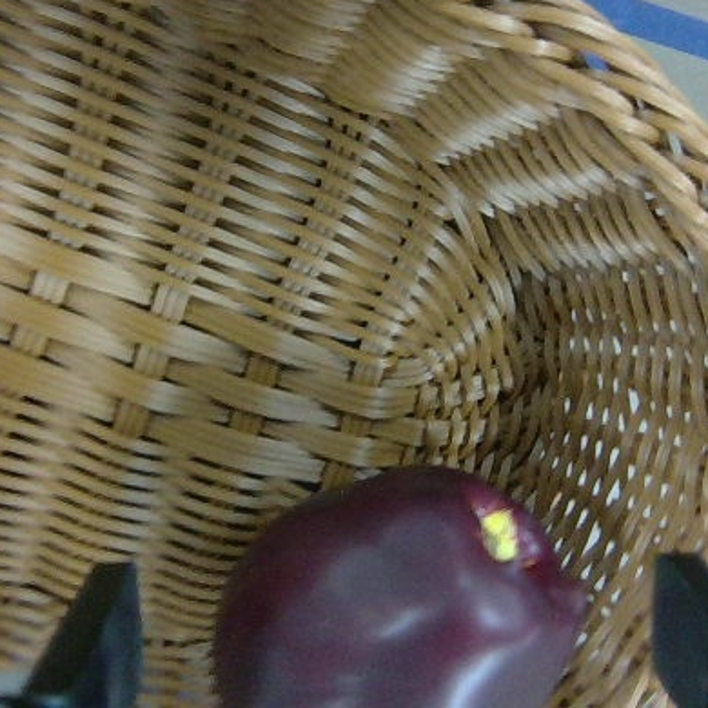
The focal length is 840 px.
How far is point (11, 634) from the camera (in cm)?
24.3
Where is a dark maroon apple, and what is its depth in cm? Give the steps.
Position in the image: (411, 589)
Edge pixels: (226, 587), (583, 587)
Span in the image = 583 - 226 = 357 px
Physical span ≈ 8.9 cm
Distance from the camera = focal length * physical span / span in the image = 840 * 8.9 / 357 = 20.9 cm
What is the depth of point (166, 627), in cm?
25.6
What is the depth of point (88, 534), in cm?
24.5
